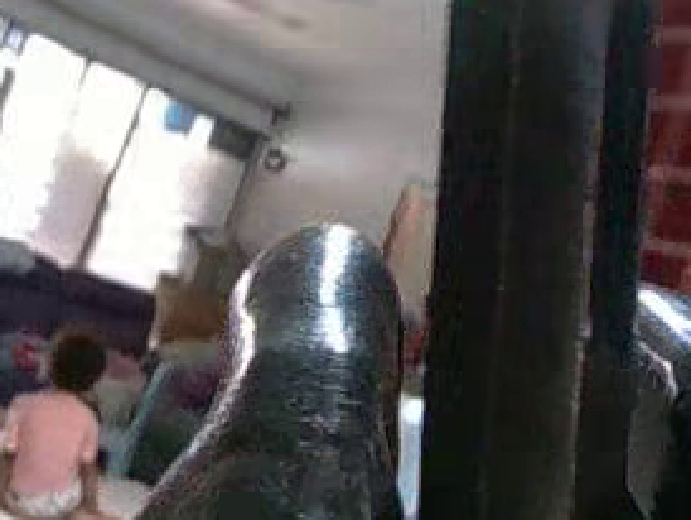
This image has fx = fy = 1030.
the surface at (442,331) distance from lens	0.07 m
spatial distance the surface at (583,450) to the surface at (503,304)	0.01 m
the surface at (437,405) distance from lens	0.07 m
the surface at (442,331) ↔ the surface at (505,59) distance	0.02 m
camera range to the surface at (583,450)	0.07 m
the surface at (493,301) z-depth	0.07 m
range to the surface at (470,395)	0.07 m
